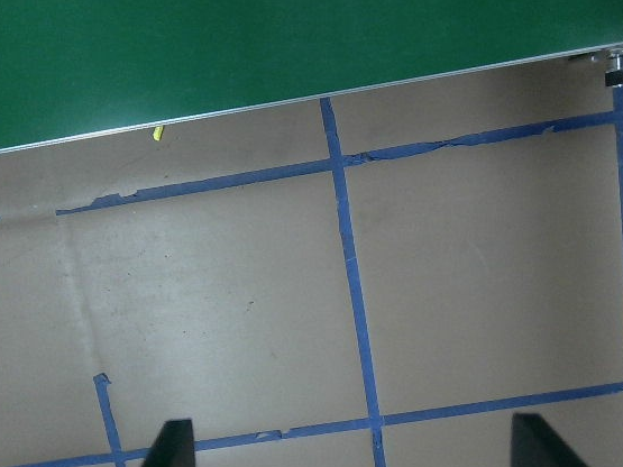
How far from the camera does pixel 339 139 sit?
44.6 centimetres

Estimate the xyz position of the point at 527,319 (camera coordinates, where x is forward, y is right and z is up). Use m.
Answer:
(0.466, 0.194, -0.077)

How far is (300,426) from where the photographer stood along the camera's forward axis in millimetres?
487

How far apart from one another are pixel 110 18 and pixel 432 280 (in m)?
0.33

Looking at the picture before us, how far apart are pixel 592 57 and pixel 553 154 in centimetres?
8.1

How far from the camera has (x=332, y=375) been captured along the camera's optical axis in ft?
1.57

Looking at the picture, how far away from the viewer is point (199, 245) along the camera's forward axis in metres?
0.46

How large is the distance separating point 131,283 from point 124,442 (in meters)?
0.16

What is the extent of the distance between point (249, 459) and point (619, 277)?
37.7cm

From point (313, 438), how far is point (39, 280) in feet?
0.96

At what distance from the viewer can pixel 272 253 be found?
46.3 centimetres

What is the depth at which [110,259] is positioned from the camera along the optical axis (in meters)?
0.47

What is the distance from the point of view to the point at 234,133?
44.7 centimetres

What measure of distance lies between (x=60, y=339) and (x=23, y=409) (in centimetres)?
8.2

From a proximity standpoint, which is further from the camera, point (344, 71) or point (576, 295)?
point (576, 295)

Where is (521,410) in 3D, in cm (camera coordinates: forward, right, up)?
(48.0, 19.5, -16.4)

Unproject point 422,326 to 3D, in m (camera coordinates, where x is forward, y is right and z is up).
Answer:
(0.469, 0.101, -0.084)

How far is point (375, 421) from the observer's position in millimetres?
484

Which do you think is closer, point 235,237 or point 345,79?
point 345,79

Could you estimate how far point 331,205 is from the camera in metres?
0.46
